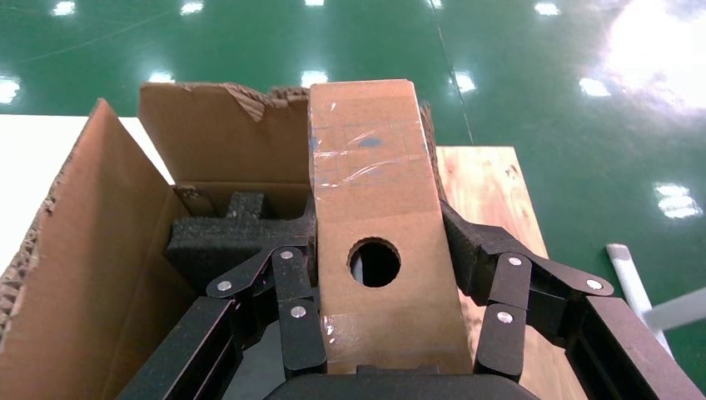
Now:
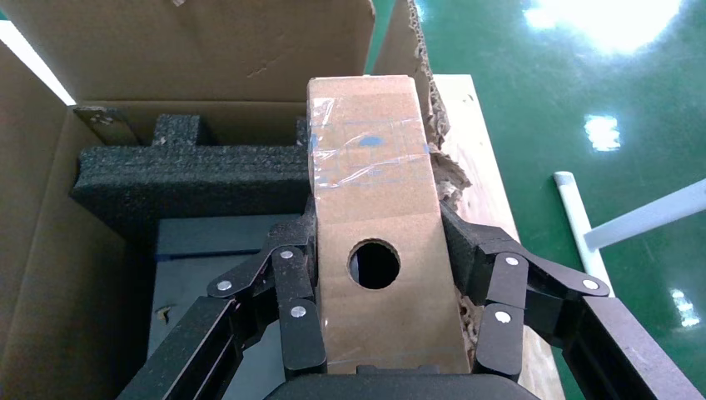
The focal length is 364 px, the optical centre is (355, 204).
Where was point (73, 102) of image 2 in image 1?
[173, 182]
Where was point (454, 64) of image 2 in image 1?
[497, 137]
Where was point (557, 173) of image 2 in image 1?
[610, 246]
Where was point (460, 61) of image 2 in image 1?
[504, 133]
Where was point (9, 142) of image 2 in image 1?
[132, 215]
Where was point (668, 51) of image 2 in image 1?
out of view
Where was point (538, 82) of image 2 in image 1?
[586, 153]
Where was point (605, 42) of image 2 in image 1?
[659, 115]
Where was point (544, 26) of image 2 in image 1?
[592, 99]
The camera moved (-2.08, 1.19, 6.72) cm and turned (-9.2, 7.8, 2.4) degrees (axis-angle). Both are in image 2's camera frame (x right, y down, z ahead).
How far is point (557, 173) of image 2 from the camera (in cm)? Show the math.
In image 1: (610, 246)
Lens distortion: small
Without the rotation = (610, 246) rotated by (9.2, -7.8, -2.4) degrees = (542, 177)
Shift in x = 542 - 557 = -15 px
Pixels from centre = 542 - 355 = 187 px
Depth = (focal length × move right - pixels from centre × move ahead) / shift = (364 × (-2.08) - 187 × 6.72) / (-15) = (-757.12 - 1256.64) / (-15) = -2013.76 / (-15) = 134.3 cm
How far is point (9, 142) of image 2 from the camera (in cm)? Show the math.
In image 1: (132, 215)
Lens distortion: small
Without the rotation = (132, 215) rotated by (9.2, -7.8, -2.4) degrees = (55, 166)
Shift in x = 55 - 9 = 46 px
Pixels from centre = 55 - 355 = -300 px
Depth = (focal length × move right - pixels from centre × move ahead) / shift = (364 × (-2.08) - (-300) × 6.72) / 46 = (-757.12 - (-2016)) / 46 = 1258.88 / 46 = 27.4 cm
